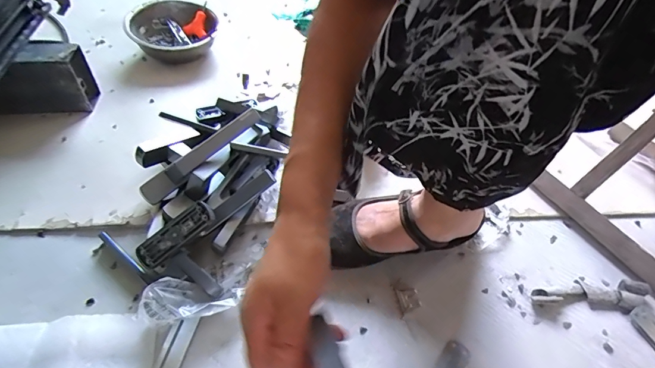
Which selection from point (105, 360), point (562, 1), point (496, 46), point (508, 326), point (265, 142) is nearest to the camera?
point (562, 1)

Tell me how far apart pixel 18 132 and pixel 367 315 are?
0.64m

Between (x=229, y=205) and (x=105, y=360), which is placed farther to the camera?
(x=229, y=205)

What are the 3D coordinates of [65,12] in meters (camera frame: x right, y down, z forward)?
(-0.490, -0.321, 0.767)

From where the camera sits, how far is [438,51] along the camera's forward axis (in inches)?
10.39

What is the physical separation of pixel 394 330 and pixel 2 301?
0.47 metres

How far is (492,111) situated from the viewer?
0.896ft

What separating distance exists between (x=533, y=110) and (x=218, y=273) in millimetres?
408

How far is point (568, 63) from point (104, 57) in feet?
3.02

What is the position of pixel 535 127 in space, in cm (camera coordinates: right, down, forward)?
(13.6, -3.7, 26.2)

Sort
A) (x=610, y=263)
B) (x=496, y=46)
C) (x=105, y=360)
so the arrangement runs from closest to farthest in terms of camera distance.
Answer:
(x=496, y=46), (x=105, y=360), (x=610, y=263)

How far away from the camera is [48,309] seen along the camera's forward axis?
477 mm

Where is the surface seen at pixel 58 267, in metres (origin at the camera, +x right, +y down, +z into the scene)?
(-0.347, 0.108, 0.525)

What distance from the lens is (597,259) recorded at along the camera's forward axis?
0.54 metres

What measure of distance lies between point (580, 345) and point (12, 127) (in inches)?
34.83

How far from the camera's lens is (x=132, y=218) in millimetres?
563

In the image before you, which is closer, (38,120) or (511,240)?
(511,240)

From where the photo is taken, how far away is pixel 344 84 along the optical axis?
32.1 cm

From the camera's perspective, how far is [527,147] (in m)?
0.28

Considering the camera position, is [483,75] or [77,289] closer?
[483,75]

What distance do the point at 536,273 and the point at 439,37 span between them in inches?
15.98

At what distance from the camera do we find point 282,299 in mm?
272

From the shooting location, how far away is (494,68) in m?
0.24
